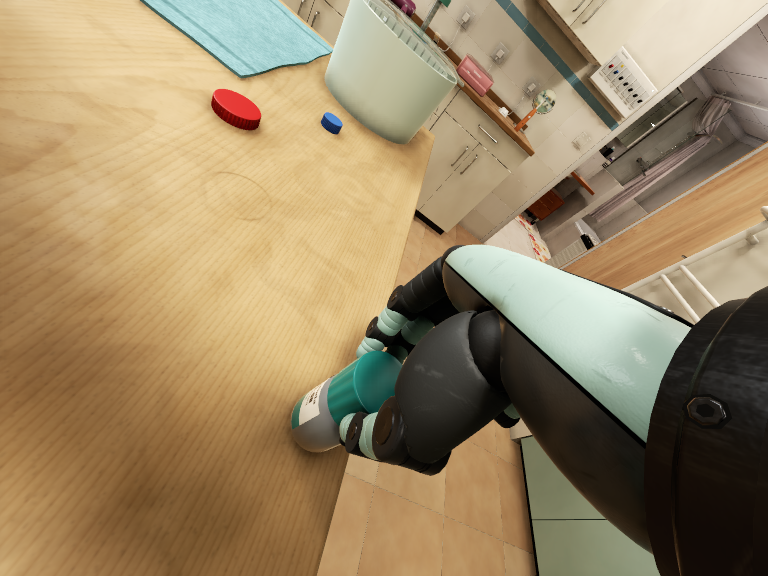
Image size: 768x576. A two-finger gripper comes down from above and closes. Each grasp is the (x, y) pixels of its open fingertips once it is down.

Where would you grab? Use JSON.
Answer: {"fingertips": [[201, 96], [267, 128]]}

